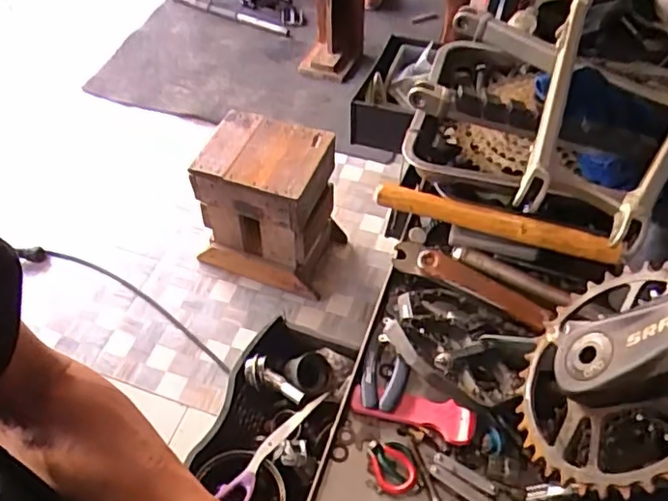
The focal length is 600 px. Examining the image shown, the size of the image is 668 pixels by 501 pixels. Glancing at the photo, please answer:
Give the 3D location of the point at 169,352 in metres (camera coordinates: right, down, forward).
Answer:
(-0.442, 0.275, 1.572)

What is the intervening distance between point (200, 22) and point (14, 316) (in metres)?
2.37

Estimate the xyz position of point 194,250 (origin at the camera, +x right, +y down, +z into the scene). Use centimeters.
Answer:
(-42.6, 0.0, 180.3)

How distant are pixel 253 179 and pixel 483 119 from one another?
2.814 feet

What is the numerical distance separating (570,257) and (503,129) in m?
0.16

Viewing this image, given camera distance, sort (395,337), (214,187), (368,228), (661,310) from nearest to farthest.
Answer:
(661,310) < (395,337) < (214,187) < (368,228)

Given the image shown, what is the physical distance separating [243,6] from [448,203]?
2214 mm

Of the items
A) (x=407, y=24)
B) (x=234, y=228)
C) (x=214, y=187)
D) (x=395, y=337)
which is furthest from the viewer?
(x=407, y=24)

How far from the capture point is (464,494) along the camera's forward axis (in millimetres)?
551

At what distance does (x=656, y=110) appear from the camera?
696mm

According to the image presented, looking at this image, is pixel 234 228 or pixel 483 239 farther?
pixel 234 228

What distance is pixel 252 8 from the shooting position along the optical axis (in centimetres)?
260.4

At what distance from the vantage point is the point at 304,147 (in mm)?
1526

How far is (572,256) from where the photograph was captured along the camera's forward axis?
0.67 metres

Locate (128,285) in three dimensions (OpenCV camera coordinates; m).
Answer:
(-0.601, 0.102, 1.710)

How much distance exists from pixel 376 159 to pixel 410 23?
0.82 meters

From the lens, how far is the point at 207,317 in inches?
65.40

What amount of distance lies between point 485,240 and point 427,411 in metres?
0.21

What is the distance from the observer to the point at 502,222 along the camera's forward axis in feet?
2.24

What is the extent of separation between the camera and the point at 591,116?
679 mm

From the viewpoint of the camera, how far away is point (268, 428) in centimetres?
70.1

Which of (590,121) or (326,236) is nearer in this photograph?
(590,121)

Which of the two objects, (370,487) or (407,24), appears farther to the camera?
(407,24)
